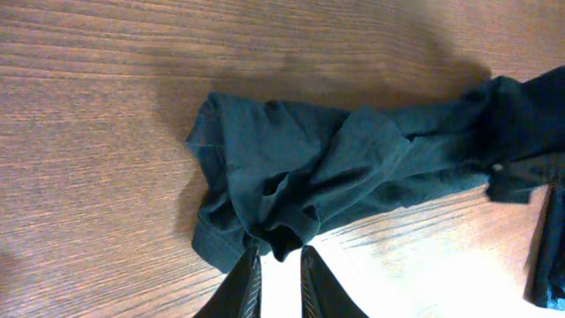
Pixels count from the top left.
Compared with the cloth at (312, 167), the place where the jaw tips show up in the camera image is lower.
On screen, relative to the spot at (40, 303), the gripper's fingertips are higher.
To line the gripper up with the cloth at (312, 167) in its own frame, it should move 0.023 metres to the right and 0.027 metres down.
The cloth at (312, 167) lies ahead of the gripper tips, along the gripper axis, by 0.120 metres.
